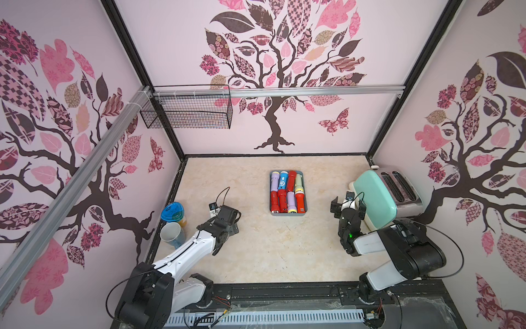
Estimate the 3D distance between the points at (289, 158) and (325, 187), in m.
0.28
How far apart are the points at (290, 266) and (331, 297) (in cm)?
18.4
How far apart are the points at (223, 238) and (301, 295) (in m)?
0.40
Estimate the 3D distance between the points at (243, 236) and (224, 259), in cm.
12.2
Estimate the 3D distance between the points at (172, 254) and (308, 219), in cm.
63.9
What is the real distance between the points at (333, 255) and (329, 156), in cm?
60.9
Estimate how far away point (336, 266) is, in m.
0.83
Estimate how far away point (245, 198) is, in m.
1.04
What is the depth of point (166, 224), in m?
0.84
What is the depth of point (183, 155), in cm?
125.2
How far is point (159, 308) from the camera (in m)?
0.41
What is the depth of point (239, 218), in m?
0.74
